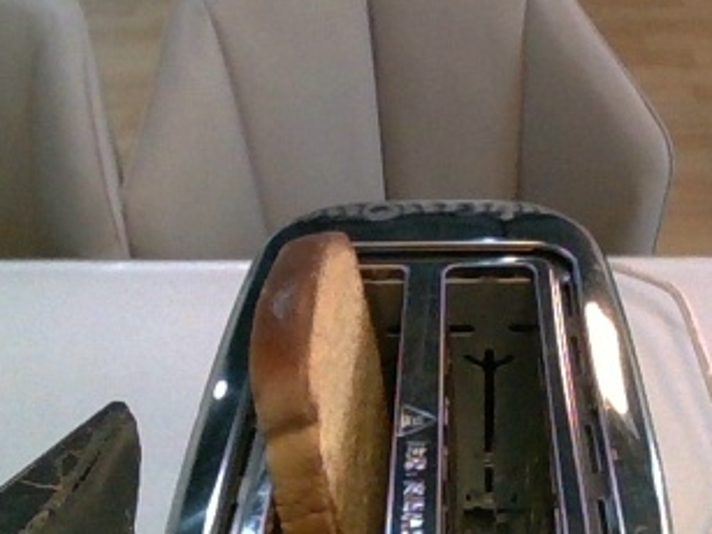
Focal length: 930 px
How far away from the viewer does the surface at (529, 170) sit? about 898 mm
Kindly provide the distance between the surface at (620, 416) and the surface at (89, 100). about 622 mm
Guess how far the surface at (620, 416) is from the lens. about 308 mm
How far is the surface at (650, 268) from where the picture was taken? about 682 mm
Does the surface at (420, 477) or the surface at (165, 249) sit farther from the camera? the surface at (165, 249)
